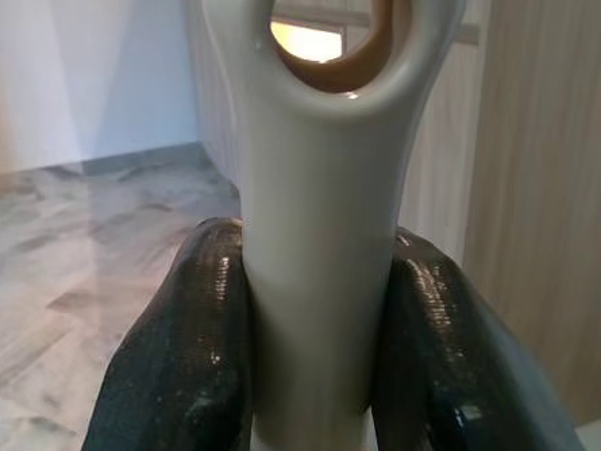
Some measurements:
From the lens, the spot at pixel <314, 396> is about 0.078 metres away.
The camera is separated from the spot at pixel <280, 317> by 0.072 metres.
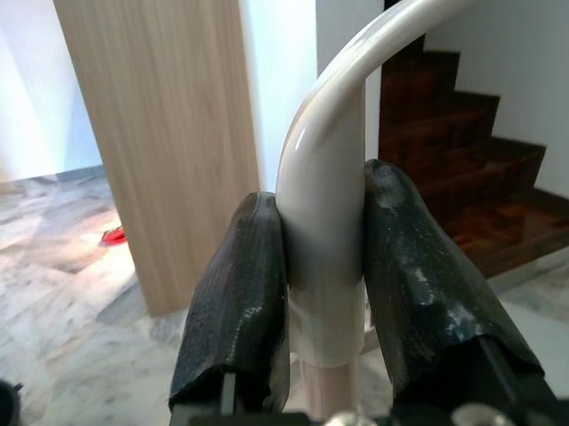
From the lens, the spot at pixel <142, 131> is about 0.979 metres away.
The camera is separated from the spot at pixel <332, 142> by 0.070 metres.
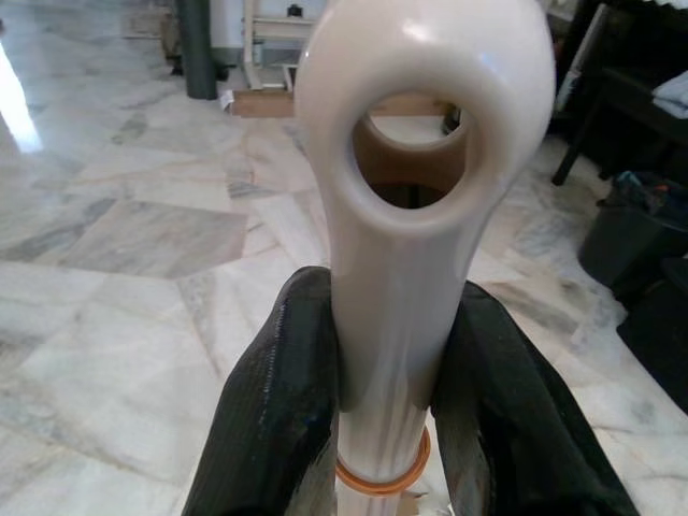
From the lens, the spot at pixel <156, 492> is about 0.738 metres away.
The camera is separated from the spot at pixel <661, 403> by 1.007 metres.
